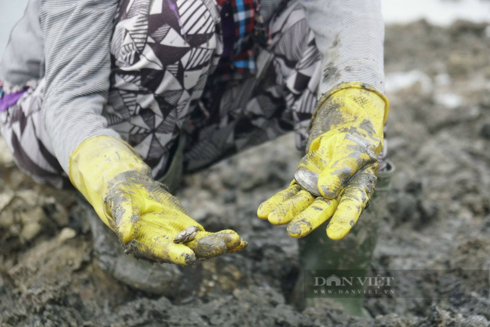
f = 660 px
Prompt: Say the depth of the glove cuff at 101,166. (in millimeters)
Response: ~866 mm

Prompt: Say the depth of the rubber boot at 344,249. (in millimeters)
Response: ~1115 mm

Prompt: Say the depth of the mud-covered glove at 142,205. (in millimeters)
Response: ~837 mm

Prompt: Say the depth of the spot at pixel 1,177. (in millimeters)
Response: ~1475 mm

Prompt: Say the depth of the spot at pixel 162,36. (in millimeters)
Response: ~968 mm

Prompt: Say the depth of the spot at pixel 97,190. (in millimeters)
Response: ~862 mm

